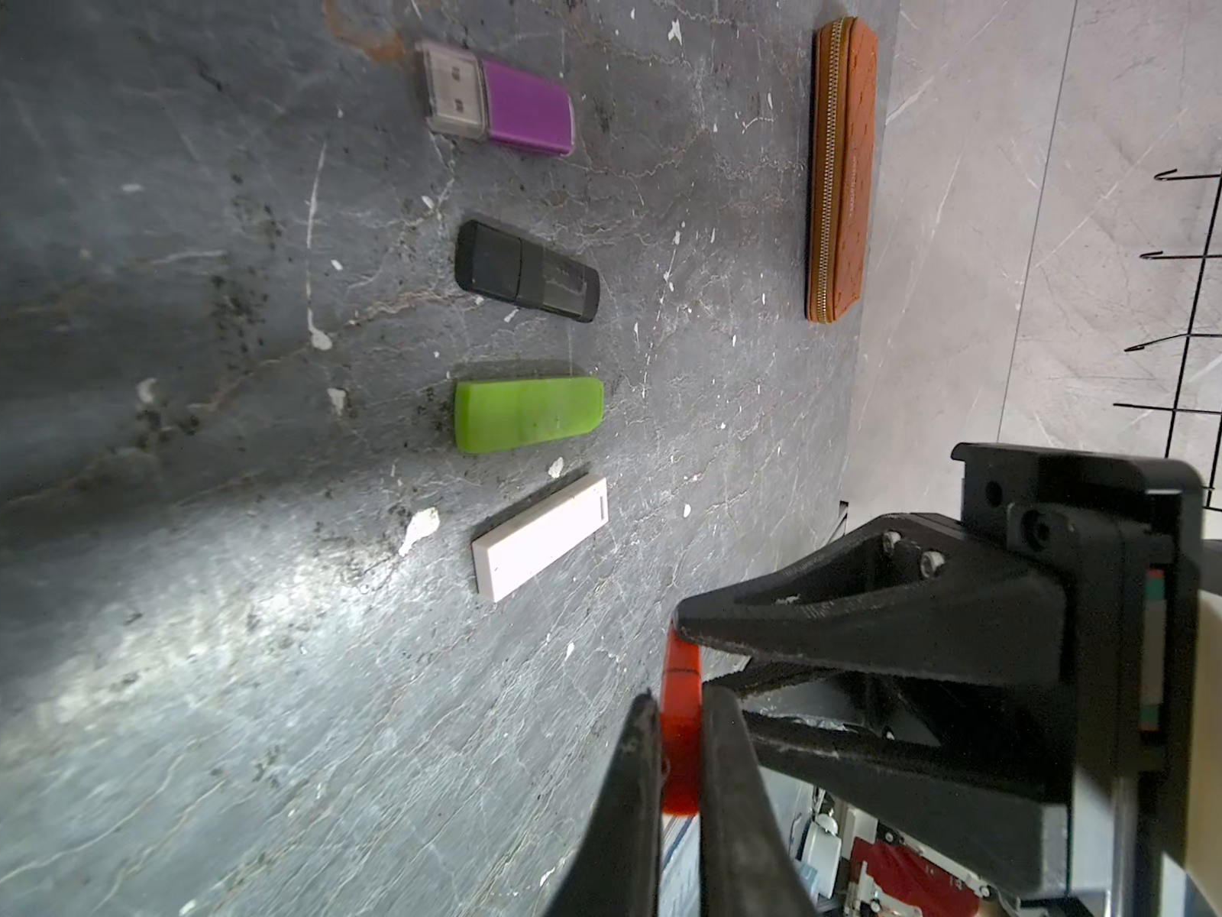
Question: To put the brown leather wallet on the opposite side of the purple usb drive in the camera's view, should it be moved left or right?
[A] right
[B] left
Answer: B

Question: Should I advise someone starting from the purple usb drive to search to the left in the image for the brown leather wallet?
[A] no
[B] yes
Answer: A

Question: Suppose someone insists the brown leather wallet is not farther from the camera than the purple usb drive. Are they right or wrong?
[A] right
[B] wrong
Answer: B

